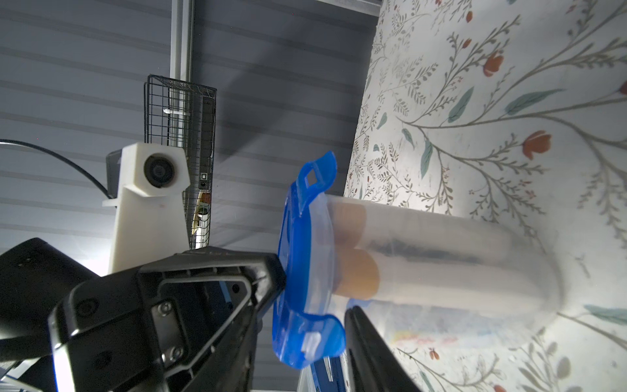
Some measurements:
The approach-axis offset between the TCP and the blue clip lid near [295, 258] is 1 cm.
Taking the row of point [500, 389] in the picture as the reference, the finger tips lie above it.
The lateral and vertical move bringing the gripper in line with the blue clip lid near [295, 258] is 0 cm left and 2 cm up.
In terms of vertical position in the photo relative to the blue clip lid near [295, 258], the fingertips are further down.
